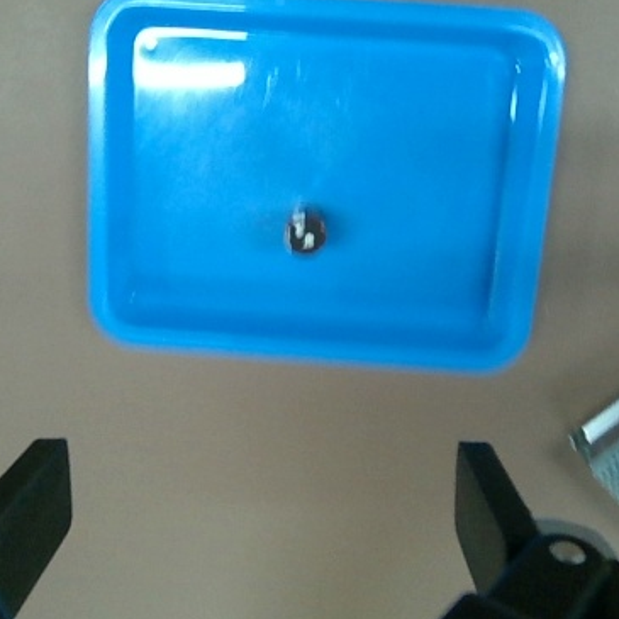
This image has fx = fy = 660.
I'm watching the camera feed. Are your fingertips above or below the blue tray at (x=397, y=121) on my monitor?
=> Below.
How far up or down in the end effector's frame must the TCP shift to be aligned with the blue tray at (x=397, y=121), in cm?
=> 11.4 cm up.
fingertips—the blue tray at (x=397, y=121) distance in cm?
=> About 36.7 cm.
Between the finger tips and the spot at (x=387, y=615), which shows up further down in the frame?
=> The spot at (x=387, y=615).
